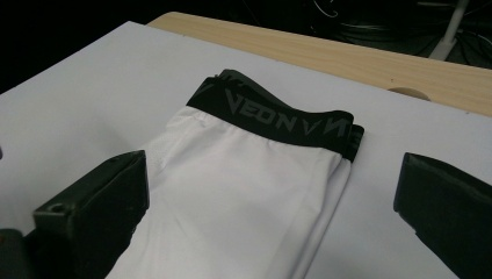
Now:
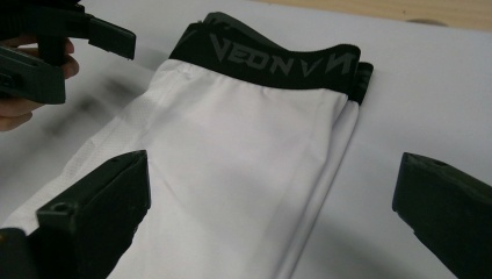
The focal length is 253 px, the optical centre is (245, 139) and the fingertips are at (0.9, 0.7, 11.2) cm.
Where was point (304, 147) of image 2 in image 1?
[302, 197]
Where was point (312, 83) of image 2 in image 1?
[312, 141]
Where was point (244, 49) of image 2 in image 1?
[254, 105]
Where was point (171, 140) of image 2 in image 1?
[183, 180]
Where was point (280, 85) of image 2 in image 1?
[283, 140]
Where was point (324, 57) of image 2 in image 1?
[323, 119]
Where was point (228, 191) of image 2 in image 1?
[234, 231]
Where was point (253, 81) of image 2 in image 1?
[260, 134]
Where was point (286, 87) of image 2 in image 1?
[289, 142]
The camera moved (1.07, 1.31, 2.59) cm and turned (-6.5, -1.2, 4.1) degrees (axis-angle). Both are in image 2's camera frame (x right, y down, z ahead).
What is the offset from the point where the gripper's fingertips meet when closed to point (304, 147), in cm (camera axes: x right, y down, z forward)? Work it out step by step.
Same point in image 1: (302, 197)
Lens distortion: small
Corrected for the turn = (302, 197) rotated by (6.5, 1.2, -4.1) degrees = (309, 163)
Disparity in y = 163 - 147 = 16 px
Pixels from centre = 163 - 139 = 24 px
Depth = (focal length * move down - pixels from centre * move ahead) / disparity = (253 * 1.31 - 24 * 2.59) / 16 = (331.43 - 62.16) / 16 = 269.27 / 16 = 16.8 cm
Right of the camera = (x - centre x) * depth / focal length = (304 - 245) * 16.8 / 253 = 3.9 cm
Down from the camera = (y - centre y) * depth / focal length = (147 - 139) * 16.8 / 253 = 0.5 cm
Offset = (right, down, depth) - fingertips = (3.9, 0.5, 16.8) - (0.9, 0.7, 11.2) = (3.0, -0.2, 5.6) cm
Between the fingers? no
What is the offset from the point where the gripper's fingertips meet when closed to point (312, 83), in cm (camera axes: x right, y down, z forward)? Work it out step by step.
Same point in image 1: (312, 141)
Lens distortion: small
Corrected for the turn = (312, 141) rotated by (6.5, 1.2, -4.1) degrees = (317, 107)
Disparity in y = 107 - 83 = 24 px
Pixels from centre = 107 - 139 = -32 px
Depth = (focal length * move down - pixels from centre * move ahead) / disparity = (253 * 1.31 - (-32) * 2.59) / 24 = (331.43 - (-82.88)) / 24 = 414.31 / 24 = 17.3 cm
Right of the camera = (x - centre x) * depth / focal length = (312 - 245) * 17.3 / 253 = 4.6 cm
Down from the camera = (y - centre y) * depth / focal length = (83 - 139) * 17.3 / 253 = -3.8 cm
Offset = (right, down, depth) - fingertips = (4.6, -3.8, 17.3) - (0.9, 0.7, 11.2) = (3.7, -4.5, 6.1) cm
Between the fingers? no
